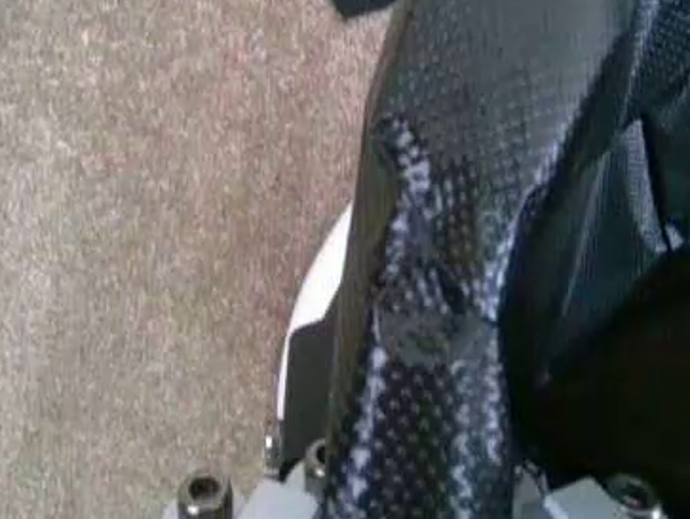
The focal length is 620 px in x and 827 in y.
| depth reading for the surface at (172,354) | 29 centimeters |
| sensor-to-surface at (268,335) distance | 31 centimeters |
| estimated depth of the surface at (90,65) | 31 centimeters |
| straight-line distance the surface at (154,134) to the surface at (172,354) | 9 centimeters |
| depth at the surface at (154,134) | 32 centimeters |
